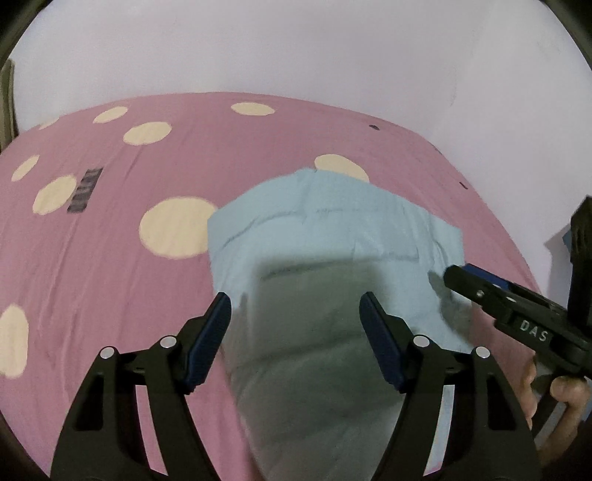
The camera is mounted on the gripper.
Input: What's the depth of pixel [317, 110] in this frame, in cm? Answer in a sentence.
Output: That's 52.7 cm.
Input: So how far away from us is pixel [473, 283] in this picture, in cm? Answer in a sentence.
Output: That's 13.6 cm.
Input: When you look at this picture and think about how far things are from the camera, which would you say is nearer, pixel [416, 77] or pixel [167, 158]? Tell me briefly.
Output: Pixel [167, 158].
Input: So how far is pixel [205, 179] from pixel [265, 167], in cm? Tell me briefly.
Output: ~9.1 cm
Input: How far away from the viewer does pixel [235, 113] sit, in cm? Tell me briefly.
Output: About 42.2 cm.
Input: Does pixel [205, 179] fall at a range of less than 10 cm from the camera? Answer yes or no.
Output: no
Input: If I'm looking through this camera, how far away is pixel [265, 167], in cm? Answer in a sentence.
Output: It's about 32.3 cm away.
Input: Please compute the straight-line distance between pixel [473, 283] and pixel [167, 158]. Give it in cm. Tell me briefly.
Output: 40.1 cm or so.
